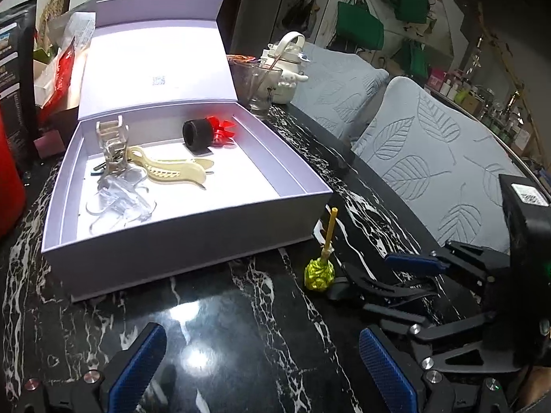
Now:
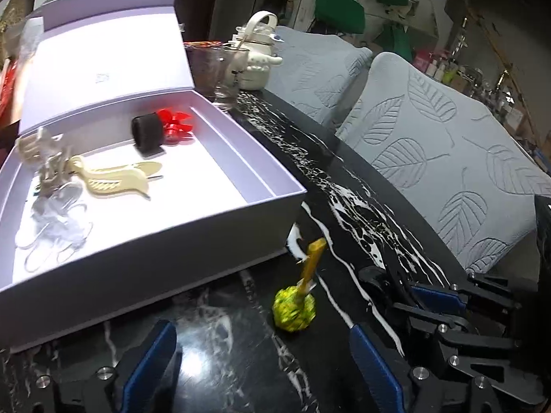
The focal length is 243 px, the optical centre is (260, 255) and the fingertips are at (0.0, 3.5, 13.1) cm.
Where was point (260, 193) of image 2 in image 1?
[294, 190]
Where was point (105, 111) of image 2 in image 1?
[160, 111]
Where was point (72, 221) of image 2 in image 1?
[140, 198]
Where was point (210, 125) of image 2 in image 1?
[251, 133]
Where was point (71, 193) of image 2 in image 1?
[136, 176]
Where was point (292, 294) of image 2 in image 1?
[317, 260]
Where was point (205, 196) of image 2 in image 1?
[249, 191]
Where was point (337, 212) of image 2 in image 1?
[351, 213]
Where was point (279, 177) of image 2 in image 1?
[311, 179]
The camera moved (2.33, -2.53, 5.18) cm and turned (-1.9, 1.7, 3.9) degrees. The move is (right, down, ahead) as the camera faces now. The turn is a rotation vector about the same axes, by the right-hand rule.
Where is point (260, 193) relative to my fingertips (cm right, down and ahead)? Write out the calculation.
Match in image 1: (294, 190)
Lens distortion: too large to triangulate
Estimated depth ≈ 17.9 cm
Right of the camera = (x − centre x) × depth ÷ focal length = (260 − 260) × 17.9 ÷ 243 = 0.0 cm
Down from the camera = (y − centre y) × depth ÷ focal length = (193 − 255) × 17.9 ÷ 243 = -4.6 cm
Offset = (right, down, depth) − fingertips = (0.0, -4.6, 17.9) − (0.0, 3.5, 13.1) = (0.0, -8.1, 4.8) cm
Is that point where the fingertips would close? no
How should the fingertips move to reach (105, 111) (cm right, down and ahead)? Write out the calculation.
Match in image 1: (160, 111)
Lens distortion: too large to triangulate
Estimated depth ≈ 19.3 cm
Right of the camera ≈ -17.2 cm
Down from the camera ≈ -16.0 cm
Offset = (right, down, depth) − fingertips = (-17.2, -16.0, 19.3) − (0.0, 3.5, 13.1) = (-17.2, -19.5, 6.2) cm
Is that point where the fingertips would close? no
